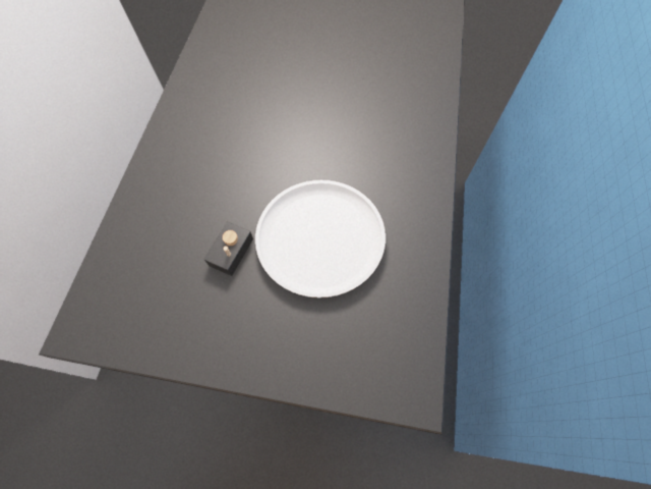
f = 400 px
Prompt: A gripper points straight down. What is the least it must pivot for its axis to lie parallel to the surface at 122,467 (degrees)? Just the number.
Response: 90

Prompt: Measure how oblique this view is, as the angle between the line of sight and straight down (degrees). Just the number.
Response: 25

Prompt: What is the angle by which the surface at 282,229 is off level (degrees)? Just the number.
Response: 0

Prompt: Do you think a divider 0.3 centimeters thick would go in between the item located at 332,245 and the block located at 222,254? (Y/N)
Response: Y

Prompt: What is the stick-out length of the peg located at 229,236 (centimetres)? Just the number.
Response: 0.9

